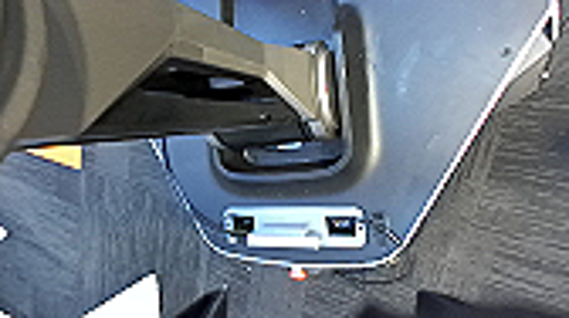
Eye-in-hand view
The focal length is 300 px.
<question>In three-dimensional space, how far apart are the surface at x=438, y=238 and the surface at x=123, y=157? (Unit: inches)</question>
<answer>39.5 inches.</answer>
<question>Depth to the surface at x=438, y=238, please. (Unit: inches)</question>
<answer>26.2 inches.</answer>
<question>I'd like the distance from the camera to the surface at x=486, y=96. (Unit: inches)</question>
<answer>13.6 inches.</answer>
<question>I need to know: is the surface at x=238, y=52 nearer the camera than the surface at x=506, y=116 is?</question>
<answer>Yes.</answer>
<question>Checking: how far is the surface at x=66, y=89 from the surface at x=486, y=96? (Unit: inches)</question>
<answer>15.9 inches.</answer>
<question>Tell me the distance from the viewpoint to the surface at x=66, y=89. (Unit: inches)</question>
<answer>4.5 inches.</answer>
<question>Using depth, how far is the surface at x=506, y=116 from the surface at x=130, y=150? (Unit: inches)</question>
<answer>41.7 inches.</answer>
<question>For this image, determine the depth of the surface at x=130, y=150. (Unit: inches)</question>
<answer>40.3 inches.</answer>
